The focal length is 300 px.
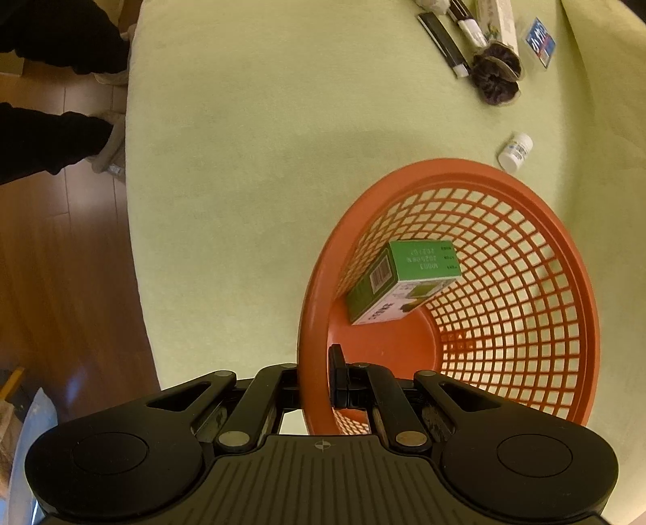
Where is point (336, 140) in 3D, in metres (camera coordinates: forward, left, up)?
(0.199, -0.008, 0.098)

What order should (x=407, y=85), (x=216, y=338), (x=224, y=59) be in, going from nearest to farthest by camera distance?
(x=224, y=59)
(x=407, y=85)
(x=216, y=338)

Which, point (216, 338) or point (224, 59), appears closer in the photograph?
point (224, 59)

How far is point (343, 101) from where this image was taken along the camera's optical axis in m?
0.188

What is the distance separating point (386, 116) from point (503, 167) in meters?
0.139

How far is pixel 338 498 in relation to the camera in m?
0.041

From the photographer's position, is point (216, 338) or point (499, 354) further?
point (216, 338)

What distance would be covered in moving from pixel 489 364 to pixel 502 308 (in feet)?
0.127

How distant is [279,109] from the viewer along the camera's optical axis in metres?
0.180

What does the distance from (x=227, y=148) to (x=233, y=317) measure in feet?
0.436

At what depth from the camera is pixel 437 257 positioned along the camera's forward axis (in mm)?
145

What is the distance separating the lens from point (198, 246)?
8.20 inches

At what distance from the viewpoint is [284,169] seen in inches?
7.84

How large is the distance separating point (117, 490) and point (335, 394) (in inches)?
2.70

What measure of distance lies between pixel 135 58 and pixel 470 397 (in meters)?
0.261

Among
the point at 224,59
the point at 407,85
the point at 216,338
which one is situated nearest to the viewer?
the point at 224,59

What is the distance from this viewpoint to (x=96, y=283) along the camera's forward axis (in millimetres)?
707

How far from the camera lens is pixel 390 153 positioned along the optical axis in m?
0.214

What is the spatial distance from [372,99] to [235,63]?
0.330 feet

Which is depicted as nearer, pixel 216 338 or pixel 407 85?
pixel 407 85

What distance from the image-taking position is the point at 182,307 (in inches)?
8.75

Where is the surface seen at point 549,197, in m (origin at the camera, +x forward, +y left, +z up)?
(0.285, -0.273, 0.100)

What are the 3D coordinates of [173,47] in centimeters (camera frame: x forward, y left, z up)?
(14.1, 10.5, 16.0)
